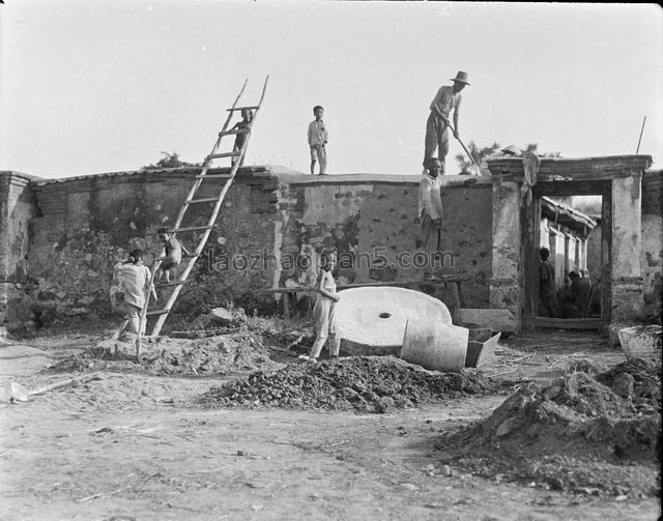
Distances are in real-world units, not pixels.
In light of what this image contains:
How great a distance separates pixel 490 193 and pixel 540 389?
7.65 meters

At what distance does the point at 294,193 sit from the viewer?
1403 cm

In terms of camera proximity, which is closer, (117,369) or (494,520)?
(494,520)

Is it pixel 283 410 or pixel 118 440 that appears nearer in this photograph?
pixel 118 440

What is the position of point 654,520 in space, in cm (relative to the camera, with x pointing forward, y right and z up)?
(421, 168, -135)

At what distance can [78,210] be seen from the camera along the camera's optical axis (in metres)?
15.2

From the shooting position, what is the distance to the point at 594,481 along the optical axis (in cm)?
475

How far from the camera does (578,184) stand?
1365 cm

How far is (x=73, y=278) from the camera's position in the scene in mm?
15117

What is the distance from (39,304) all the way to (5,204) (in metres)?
1.97

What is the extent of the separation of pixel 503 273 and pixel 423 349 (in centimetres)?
357

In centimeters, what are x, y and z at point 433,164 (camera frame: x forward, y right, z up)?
(1331, 168, 158)

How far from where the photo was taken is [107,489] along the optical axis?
504 cm

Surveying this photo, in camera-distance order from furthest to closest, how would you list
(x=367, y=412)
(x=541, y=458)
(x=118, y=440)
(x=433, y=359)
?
(x=433, y=359) → (x=367, y=412) → (x=118, y=440) → (x=541, y=458)

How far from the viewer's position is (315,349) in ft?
32.6

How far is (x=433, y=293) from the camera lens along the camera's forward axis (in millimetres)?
13422

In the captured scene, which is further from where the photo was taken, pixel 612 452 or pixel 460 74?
pixel 460 74

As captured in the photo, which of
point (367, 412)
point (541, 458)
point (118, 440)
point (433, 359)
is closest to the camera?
point (541, 458)

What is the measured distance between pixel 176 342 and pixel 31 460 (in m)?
4.92

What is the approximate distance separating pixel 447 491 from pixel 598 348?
735 centimetres

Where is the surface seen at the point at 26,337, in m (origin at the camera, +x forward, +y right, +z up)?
(14.58, -5.49, -1.38)

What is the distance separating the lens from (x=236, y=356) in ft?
34.3

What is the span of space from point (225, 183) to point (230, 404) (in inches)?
268
